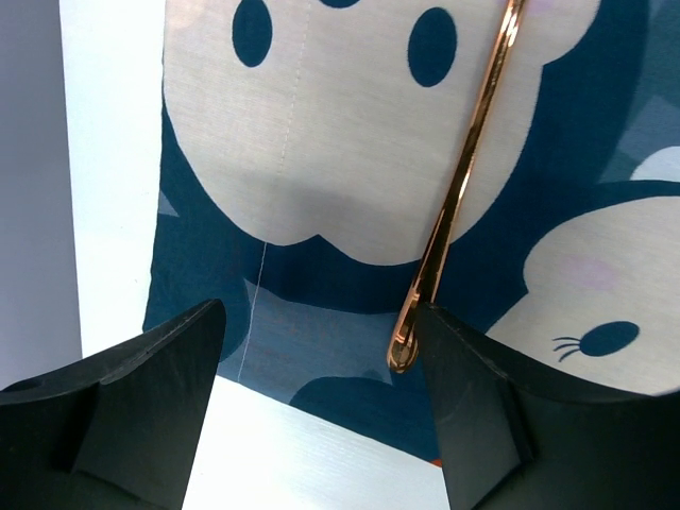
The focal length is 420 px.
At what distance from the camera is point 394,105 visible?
0.127 metres

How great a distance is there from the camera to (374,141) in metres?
0.133

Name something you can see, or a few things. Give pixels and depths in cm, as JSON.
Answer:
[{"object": "slim gold utensil handle", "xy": [458, 191], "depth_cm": 13.0}, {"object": "table", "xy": [308, 457], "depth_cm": 19.8}]

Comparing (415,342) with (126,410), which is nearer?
(126,410)

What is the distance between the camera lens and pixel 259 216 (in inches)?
6.16

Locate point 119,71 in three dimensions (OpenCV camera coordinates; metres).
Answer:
(-0.080, -0.070, 0.152)

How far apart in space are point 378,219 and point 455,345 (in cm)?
5.5

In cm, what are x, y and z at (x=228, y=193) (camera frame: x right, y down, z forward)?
(-4.0, -2.6, 15.7)

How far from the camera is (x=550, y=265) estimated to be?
0.428ft

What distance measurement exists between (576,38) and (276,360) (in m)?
0.153

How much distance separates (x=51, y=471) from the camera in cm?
6.3

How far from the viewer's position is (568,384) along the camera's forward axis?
0.242ft

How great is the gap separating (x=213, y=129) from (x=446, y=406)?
12.0 cm

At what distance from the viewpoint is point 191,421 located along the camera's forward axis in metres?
0.118

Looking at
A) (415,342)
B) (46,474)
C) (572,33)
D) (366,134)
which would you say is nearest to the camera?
(46,474)

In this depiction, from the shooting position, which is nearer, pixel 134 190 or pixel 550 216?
pixel 550 216

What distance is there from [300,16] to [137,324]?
154mm

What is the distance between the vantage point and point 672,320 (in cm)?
12.6
